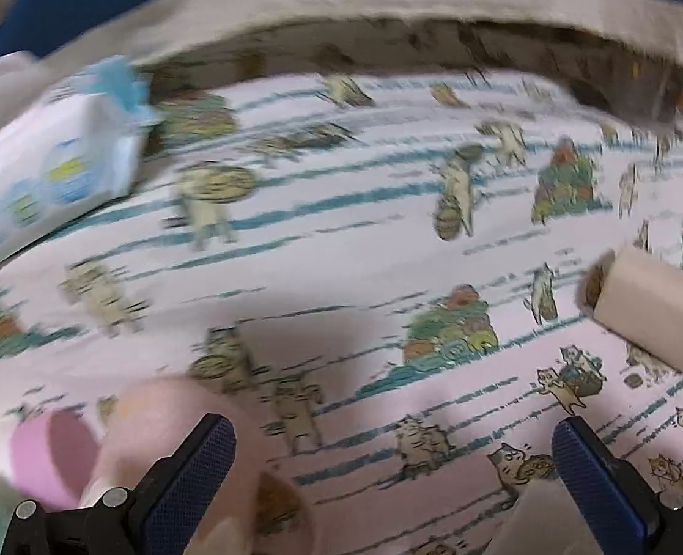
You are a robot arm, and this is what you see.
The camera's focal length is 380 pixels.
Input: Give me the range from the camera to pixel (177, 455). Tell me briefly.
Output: Roughly 8.3 cm from the viewpoint.
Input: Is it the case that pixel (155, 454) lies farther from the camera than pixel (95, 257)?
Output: No
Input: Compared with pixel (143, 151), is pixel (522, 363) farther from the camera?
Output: Yes
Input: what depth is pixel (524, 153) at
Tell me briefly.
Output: Close to 20.4 cm.
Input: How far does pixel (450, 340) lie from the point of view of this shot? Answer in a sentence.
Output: Its depth is about 26.1 cm.
